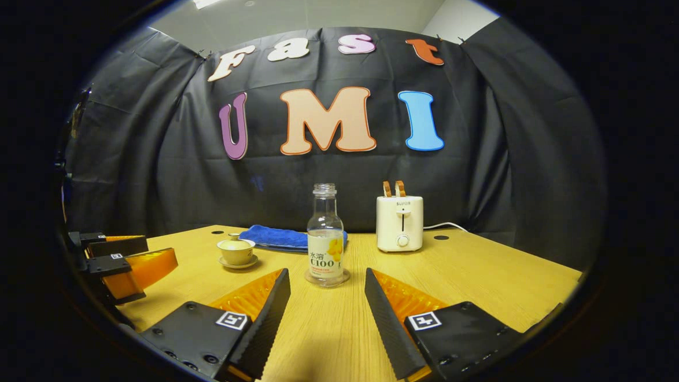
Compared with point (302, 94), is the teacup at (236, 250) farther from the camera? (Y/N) N
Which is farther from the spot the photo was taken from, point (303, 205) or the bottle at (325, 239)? point (303, 205)
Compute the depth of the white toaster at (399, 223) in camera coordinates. 489 millimetres
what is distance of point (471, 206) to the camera 685 millimetres
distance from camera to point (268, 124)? 740 millimetres
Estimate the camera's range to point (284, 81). 740 millimetres
